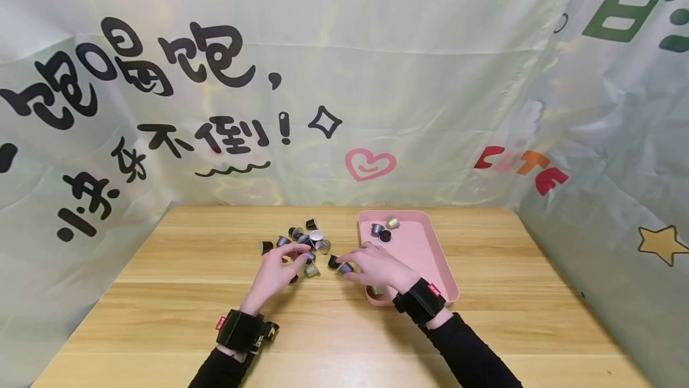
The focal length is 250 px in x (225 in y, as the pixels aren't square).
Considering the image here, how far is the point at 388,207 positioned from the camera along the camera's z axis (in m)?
0.76

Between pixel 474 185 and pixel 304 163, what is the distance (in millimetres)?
466

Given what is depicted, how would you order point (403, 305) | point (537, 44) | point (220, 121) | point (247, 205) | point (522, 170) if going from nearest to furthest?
point (403, 305)
point (537, 44)
point (220, 121)
point (522, 170)
point (247, 205)

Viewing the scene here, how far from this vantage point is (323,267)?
1.904ft

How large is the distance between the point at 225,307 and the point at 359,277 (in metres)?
0.28

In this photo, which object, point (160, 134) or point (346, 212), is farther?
point (346, 212)

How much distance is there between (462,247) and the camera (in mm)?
623

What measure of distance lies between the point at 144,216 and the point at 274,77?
505 mm

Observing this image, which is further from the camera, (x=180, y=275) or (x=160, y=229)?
(x=160, y=229)

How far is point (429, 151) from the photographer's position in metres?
0.59

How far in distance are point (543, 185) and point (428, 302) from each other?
49.1 cm

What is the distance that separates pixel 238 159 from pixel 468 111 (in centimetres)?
52.2

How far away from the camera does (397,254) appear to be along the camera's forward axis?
23.98 inches

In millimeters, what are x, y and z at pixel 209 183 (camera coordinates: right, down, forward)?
(-352, -32, 679)

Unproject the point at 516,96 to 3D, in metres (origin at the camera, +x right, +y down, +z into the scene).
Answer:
(0.345, -0.212, 0.492)

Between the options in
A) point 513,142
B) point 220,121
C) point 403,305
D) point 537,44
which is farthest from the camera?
point 513,142

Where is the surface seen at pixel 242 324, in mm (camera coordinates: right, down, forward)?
(-146, 218, 379)

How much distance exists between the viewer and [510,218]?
2.354 feet

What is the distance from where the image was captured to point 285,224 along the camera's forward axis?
0.70m

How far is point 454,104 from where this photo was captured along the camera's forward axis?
49.9 centimetres

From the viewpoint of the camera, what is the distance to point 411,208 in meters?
0.76

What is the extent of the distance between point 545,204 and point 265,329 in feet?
2.25

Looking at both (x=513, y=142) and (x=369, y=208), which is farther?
(x=369, y=208)
